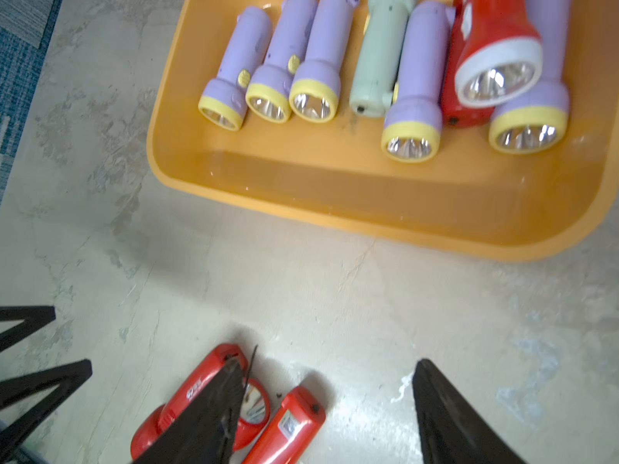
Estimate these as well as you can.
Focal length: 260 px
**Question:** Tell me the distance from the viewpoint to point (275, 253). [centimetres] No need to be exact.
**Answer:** 28

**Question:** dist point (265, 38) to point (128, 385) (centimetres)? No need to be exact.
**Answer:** 41

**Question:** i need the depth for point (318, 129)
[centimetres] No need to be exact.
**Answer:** 27

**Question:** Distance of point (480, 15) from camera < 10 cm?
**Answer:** No

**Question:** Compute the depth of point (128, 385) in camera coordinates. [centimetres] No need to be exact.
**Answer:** 33

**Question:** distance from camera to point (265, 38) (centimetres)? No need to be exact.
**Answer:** 30

